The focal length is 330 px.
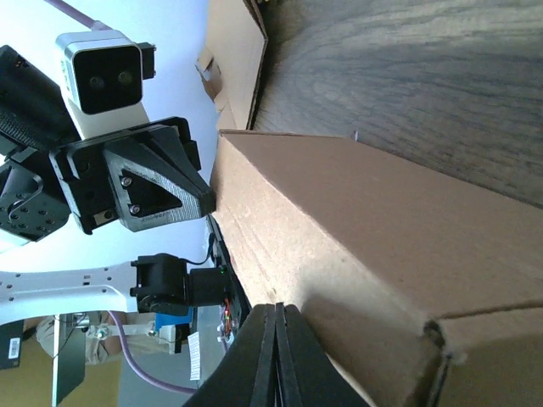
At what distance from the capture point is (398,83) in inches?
7.42

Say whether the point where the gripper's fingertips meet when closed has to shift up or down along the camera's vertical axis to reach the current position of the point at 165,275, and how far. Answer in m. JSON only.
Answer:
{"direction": "down", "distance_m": 0.075}

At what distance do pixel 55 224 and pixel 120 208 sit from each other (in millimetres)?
134

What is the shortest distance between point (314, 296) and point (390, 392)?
0.03 meters

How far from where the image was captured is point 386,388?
63mm

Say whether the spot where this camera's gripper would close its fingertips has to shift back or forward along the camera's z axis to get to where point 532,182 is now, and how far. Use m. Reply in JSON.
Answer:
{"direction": "forward", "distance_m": 0.025}

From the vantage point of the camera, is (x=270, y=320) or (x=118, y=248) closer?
(x=270, y=320)

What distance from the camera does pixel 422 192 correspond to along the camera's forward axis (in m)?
0.12

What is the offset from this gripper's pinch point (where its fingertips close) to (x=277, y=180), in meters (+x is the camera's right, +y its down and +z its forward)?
(0.001, -0.043, 0.027)

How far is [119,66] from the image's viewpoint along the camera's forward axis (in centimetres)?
20.2

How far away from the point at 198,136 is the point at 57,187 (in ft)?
1.58

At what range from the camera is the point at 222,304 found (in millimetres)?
546

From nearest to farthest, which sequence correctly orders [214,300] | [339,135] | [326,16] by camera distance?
[339,135], [326,16], [214,300]

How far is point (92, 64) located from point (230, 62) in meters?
0.38

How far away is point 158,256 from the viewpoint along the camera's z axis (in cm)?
52.0

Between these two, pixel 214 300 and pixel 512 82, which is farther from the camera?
pixel 214 300

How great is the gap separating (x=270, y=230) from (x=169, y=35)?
0.68 metres

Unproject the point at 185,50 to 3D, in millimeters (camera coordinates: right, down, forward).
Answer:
(-175, -316, 680)

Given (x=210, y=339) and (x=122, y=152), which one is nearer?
(x=122, y=152)

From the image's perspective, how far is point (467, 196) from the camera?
0.410 feet

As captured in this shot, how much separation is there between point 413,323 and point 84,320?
1.21 metres

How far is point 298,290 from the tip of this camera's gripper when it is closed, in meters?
0.01

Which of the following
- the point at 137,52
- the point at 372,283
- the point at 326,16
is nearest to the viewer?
the point at 372,283

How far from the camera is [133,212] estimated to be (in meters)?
0.23

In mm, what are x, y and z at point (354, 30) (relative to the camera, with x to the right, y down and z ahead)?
(59, -121, 231)

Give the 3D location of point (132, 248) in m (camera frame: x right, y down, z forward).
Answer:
(-0.346, 0.115, 0.833)

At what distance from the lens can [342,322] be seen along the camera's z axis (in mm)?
77
